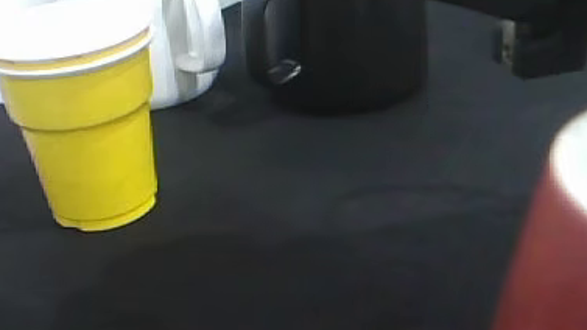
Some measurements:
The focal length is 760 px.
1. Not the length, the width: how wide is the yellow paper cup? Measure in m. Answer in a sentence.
The real-world width of the yellow paper cup is close to 0.06m.
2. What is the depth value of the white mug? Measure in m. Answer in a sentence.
Judging by eye, the white mug is 0.42m from the camera.
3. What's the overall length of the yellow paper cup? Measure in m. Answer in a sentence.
A ruler laid along the yellow paper cup would read about 0.10m.
